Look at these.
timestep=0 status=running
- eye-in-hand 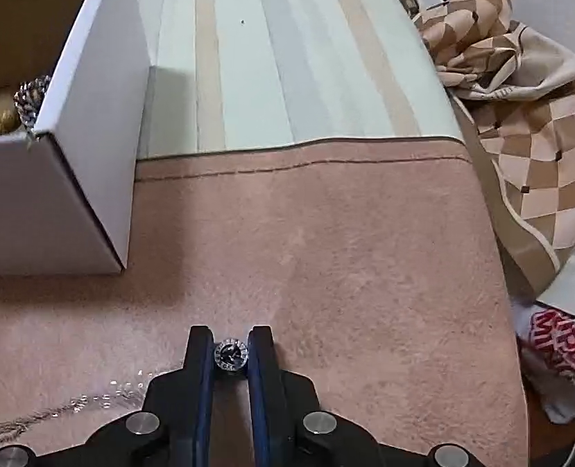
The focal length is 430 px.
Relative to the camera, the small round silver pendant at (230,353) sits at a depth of 5.0 in.
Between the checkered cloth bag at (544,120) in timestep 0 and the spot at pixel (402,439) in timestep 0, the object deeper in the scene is the checkered cloth bag at (544,120) in timestep 0.
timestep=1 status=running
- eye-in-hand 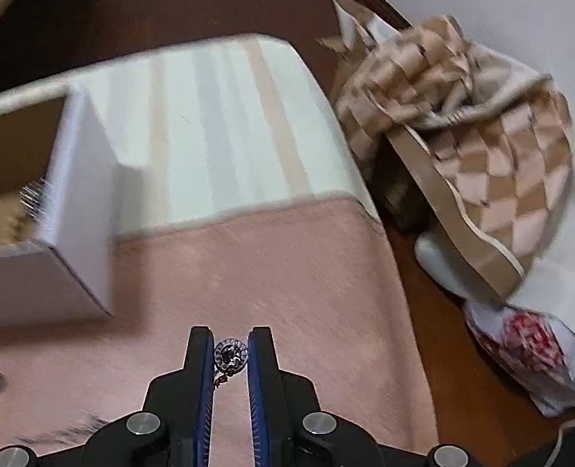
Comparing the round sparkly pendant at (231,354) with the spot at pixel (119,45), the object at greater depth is the spot at pixel (119,45).
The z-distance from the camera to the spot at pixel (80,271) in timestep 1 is 7.2 in.
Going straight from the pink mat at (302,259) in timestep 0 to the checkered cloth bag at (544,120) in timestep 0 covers 21.9 in.
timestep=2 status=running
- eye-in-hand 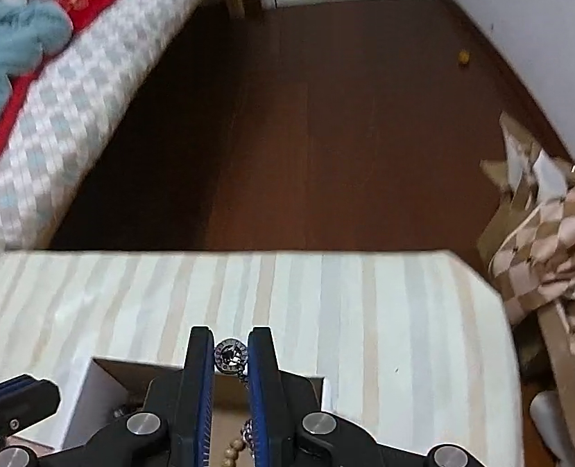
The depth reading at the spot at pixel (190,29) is 79.1 in.
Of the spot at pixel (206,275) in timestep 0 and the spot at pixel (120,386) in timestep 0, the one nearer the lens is the spot at pixel (120,386) in timestep 0.
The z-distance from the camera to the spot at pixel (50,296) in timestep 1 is 7.3 in.
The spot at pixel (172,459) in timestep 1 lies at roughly 2.6 in from the camera.
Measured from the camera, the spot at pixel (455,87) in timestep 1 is 23.6 in away.
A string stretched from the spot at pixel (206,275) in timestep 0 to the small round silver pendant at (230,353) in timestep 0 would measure 1.1 in.
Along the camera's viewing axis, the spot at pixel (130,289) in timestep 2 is 16.3 in out.
